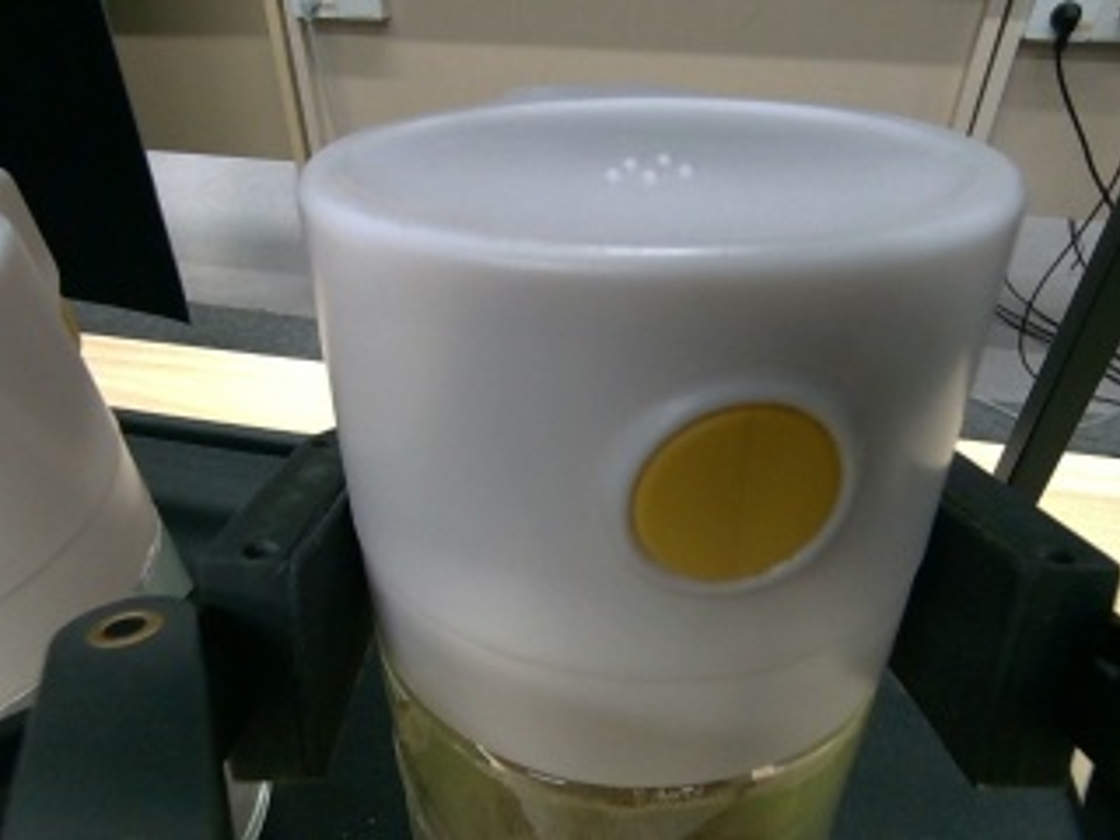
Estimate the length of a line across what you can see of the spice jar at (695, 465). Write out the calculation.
Physical size ≈ 4.4 cm
Edges: (348, 465), (946, 465)
Apparent size = 946 − 348 = 598 px
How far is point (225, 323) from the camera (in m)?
1.653
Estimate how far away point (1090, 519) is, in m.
0.252
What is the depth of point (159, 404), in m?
0.306
